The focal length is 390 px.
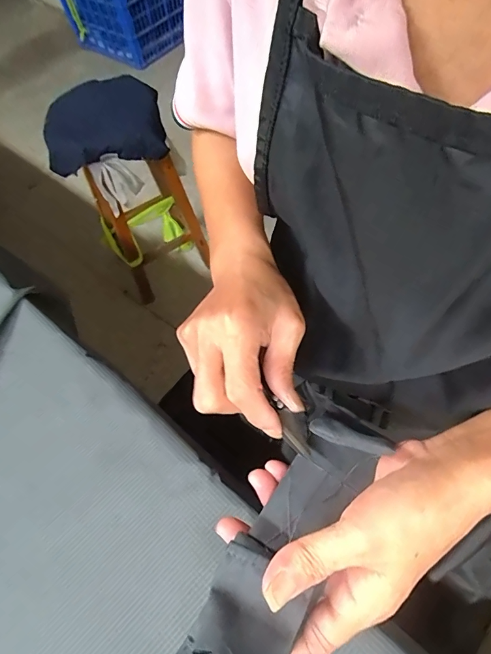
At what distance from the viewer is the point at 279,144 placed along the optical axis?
0.214 metres

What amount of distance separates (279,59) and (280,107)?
0.068ft

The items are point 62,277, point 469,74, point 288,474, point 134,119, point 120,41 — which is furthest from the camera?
point 120,41

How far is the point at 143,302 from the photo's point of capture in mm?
1501

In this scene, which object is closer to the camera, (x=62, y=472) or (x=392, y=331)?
(x=392, y=331)

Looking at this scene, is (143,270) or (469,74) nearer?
(469,74)

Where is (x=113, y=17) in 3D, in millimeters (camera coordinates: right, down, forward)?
(-625, -1472, 1865)

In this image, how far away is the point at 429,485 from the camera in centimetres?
18.2

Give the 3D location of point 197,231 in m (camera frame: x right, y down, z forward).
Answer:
(-0.158, -0.316, 1.297)

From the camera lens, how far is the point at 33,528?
13.50 inches

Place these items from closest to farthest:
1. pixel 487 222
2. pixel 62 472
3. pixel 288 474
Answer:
pixel 487 222, pixel 288 474, pixel 62 472

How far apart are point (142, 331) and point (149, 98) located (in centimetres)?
69.6

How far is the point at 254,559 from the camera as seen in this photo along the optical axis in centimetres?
19.2

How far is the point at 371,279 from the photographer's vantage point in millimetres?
200

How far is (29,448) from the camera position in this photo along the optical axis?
14.28 inches

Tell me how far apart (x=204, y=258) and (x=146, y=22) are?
1.393m

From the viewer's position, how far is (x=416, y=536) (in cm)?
17.3

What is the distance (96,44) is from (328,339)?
97.57 inches

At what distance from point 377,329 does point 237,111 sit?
0.170m

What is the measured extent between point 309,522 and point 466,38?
232 millimetres

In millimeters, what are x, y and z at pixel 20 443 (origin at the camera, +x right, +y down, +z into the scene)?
(-209, 108, 365)

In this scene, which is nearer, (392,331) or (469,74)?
(469,74)

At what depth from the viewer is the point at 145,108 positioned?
97.4cm
